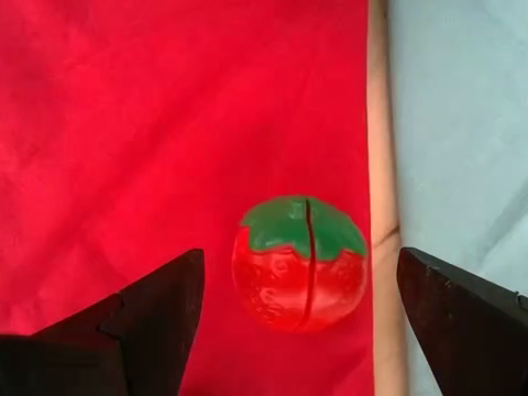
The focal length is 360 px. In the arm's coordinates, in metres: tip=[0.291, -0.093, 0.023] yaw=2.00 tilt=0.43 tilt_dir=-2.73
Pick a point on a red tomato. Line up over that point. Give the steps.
Red tomato: pixel (301, 278)
Going straight down, the gripper lands at: (292, 264)
Gap right in the picture ≈ 0.002 m
Gap up in the picture ≈ -0.003 m
Picture right, in the arm's axes = (cos(yaw), sin(yaw)) = (cos(2.00), sin(2.00)) = (-0.416, 0.909)
Picture up, in the arm's axes = (-sin(yaw), cos(yaw)) = (-0.909, -0.416)
Move = gap right × picture right + gap up × picture up = 0.002 × (-0.416, 0.909) + (-0.003) × (-0.909, -0.416) = (0.002, 0.003) m
Target = tip + move = (0.291, -0.093) + (0.002, 0.003) = (0.293, -0.090) m
Distance to move = √(0.002² + 0.003²) = 0.004 m
Lined up before the move (within 0.02 m)? 0.004 < 0.02, so yes
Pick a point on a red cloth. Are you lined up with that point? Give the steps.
Red cloth: pixel (102, 143)
Going straight down, the gripper lands at: (292, 264)
Gap right in the picture ≈ -0.073 m
Gap up in the picture ≈ 0.045 m
Picture right, in the arm's axes = (cos(yaw), sin(yaw)) = (cos(2.00), sin(2.00)) = (-0.416, 0.909)
Picture up, in the arm's axes = (-sin(yaw), cos(yaw)) = (-0.909, -0.416)
Move = gap right × picture right + gap up × picture up = -0.073 × (-0.416, 0.909) + 0.045 × (-0.909, -0.416) = (-0.011, -0.085) m
Target = tip + move = (0.291, -0.093) + (-0.011, -0.085) = (0.280, -0.178) m
Distance to move = √((-0.011)² + (-0.085)²) = 0.086 m
Lined up (within 0.02 m)? 0.086 ≥ 0.02, so no
